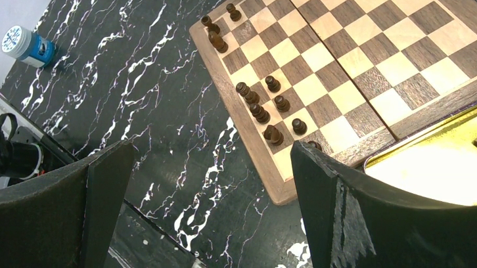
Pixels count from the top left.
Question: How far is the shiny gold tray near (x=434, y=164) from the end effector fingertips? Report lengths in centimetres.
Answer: 25.8 cm.

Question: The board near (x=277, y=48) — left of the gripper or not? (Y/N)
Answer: N.

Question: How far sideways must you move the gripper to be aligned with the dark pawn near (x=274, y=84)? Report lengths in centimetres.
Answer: Right 6.8 cm.

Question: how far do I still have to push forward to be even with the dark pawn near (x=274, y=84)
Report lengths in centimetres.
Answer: 16.0 cm.

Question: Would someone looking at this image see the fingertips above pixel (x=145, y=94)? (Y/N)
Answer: N.

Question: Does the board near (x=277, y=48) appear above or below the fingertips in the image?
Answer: Above.

